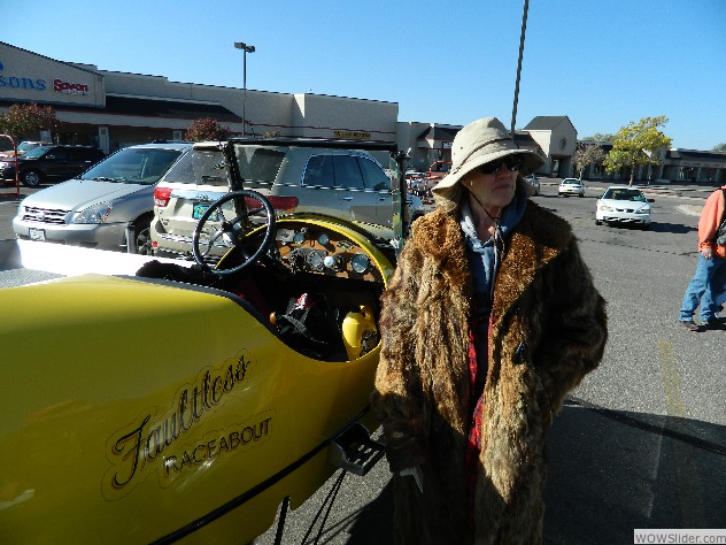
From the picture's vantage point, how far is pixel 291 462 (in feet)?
6.45

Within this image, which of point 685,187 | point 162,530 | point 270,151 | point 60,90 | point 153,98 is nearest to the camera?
point 162,530

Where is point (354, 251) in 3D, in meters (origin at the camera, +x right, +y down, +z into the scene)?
(-0.06, -0.14, 3.42)

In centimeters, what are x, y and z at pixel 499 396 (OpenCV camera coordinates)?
(46, 42, 172)

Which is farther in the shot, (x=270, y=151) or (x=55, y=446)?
(x=270, y=151)

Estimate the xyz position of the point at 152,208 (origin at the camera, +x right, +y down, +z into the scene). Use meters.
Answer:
(-3.21, -0.97, 7.80)

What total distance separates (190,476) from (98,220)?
6665 millimetres

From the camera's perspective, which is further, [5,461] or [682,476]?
[682,476]

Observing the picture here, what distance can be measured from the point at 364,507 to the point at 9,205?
49.6 ft

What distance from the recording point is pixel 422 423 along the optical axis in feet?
6.11

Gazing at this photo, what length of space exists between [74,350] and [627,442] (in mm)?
3459

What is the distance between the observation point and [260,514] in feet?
5.99

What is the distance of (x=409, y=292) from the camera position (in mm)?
1901

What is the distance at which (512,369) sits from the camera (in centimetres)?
170

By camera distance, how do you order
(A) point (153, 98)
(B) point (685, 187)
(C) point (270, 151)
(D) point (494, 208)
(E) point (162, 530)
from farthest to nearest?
1. (B) point (685, 187)
2. (A) point (153, 98)
3. (C) point (270, 151)
4. (D) point (494, 208)
5. (E) point (162, 530)

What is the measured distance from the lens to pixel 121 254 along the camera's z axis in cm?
271

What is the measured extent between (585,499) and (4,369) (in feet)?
9.40

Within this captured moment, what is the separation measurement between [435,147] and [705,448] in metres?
47.2

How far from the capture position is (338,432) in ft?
7.63

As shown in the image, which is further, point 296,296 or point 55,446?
point 296,296

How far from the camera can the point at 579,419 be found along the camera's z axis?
12.3 feet

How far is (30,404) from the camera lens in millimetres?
1149

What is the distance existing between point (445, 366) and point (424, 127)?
54300mm
